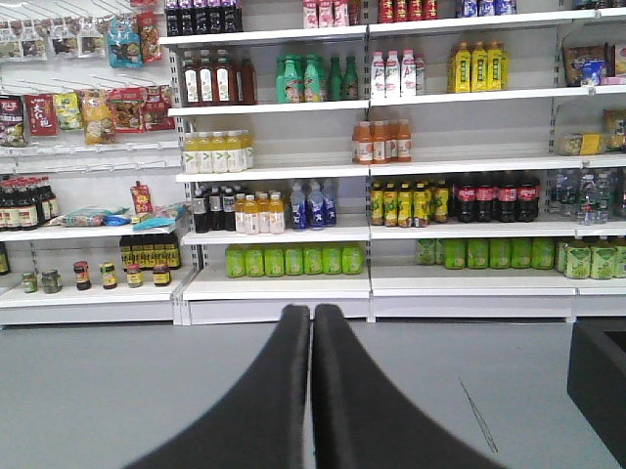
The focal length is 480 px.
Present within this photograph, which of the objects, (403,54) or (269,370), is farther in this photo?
(403,54)

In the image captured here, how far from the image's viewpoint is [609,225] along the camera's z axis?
2130mm

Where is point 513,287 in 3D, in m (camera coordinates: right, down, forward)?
(0.879, 0.296, 2.110)

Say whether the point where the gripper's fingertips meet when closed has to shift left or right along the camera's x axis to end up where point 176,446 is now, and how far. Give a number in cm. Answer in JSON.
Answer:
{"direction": "left", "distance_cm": 1.7}

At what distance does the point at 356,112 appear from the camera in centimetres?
237.1

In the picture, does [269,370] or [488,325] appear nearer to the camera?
[269,370]

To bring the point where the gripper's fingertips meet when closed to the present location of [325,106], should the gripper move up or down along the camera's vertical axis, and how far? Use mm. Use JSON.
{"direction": "up", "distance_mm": 513}

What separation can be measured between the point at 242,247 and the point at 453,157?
111.5 centimetres

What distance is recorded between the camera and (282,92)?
83.41 inches

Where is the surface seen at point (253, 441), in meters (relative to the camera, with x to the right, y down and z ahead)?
(-0.007, 0.029, 0.064)

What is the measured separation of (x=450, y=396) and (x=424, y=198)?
899mm

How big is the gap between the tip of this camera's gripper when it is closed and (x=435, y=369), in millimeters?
1776

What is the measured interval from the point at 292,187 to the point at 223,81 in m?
0.577

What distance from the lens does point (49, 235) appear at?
227.4 cm

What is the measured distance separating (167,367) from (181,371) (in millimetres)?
74

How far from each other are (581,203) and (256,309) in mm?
1530

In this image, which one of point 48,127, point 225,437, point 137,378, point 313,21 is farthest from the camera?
point 48,127

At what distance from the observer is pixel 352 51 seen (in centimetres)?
228.3

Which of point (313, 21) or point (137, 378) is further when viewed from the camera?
point (313, 21)

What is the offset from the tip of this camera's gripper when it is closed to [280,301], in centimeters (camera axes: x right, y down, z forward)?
(-12.9, 32.4, 196.6)

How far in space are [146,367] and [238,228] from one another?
669 millimetres

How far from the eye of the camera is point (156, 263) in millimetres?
2487

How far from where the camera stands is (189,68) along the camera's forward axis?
2108 mm

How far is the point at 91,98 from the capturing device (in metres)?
2.243

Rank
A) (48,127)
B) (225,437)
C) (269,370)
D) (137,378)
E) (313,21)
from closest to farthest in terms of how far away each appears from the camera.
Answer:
1. (225,437)
2. (269,370)
3. (137,378)
4. (313,21)
5. (48,127)

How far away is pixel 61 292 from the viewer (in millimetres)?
2382

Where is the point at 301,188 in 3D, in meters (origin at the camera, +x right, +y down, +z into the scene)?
(-0.040, -0.151, 2.320)
